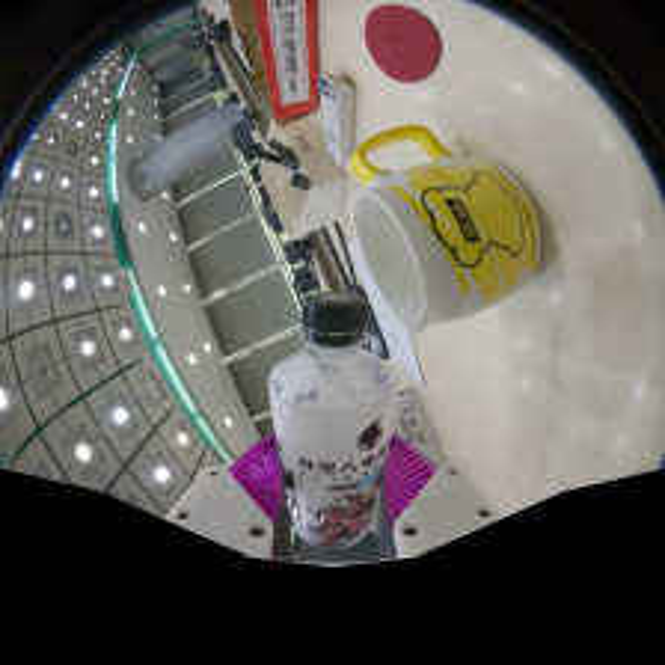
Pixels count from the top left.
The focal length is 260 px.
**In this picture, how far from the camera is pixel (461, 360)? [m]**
0.269 m

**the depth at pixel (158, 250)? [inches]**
145.2 in

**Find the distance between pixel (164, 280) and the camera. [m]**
3.678 m

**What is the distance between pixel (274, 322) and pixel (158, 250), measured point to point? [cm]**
275.1 cm

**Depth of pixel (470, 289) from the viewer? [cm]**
9.8 cm

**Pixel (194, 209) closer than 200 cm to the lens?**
no

